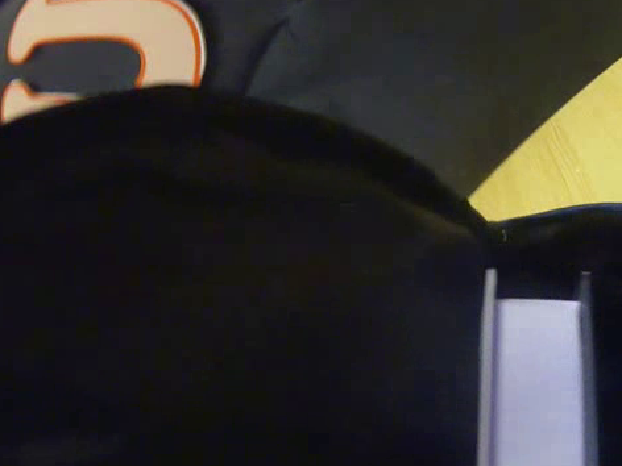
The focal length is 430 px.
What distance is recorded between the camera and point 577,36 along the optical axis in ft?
1.116

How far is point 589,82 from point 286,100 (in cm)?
33.4

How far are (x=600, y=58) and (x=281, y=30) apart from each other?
336mm

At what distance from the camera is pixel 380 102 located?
442 mm

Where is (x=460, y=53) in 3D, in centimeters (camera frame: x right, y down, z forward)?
(12.8, -21.7, 38.4)

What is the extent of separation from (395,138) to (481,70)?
130 mm

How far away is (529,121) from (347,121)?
0.213 meters

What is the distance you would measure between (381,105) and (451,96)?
0.076 meters

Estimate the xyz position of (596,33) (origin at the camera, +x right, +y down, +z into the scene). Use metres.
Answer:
(0.257, -0.266, 0.331)

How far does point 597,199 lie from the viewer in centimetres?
32.3

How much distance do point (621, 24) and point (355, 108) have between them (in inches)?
11.96

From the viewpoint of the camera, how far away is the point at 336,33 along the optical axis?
385 mm

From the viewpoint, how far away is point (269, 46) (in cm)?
39.9

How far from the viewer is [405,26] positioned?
36.8 cm

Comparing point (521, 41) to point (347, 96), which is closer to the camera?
point (521, 41)

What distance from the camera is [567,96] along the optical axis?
0.408 m

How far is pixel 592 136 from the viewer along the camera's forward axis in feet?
1.174

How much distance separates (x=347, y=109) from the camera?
445 millimetres

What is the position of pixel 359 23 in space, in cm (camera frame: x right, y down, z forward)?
(2.1, -23.5, 37.0)

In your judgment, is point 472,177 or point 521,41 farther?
point 472,177
